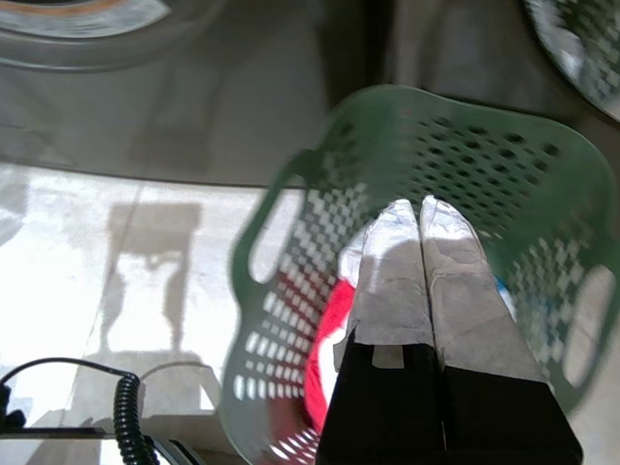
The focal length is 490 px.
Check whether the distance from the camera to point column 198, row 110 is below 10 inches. no
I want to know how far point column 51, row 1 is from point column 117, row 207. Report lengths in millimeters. About 361 millimeters.
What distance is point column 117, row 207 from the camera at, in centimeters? Looks like 81.1 centimeters.
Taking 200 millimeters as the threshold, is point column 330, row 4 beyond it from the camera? yes
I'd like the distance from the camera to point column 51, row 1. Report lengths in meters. Around 0.503 meters.
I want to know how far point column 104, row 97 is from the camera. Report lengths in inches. About 25.0 inches.
